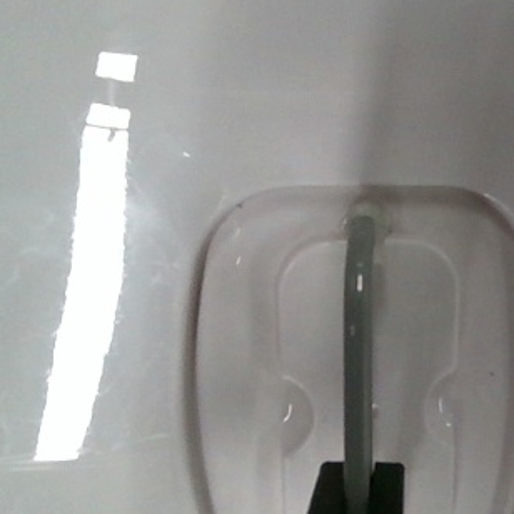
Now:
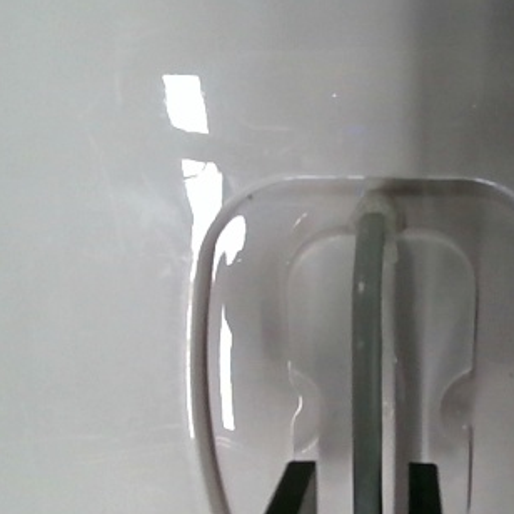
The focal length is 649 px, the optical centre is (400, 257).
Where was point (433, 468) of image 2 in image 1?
on the gripper
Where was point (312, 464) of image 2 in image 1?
on the gripper
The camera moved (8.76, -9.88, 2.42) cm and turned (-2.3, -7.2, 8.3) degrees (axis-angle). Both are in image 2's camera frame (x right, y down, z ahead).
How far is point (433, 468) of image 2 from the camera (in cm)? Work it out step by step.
Same point in image 1: it moves with the camera, so can't triangulate
Estimated depth ≈ 15.7 cm
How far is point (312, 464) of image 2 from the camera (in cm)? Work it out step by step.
Same point in image 1: it moves with the camera, so can't triangulate
Estimated depth ≈ 15.6 cm
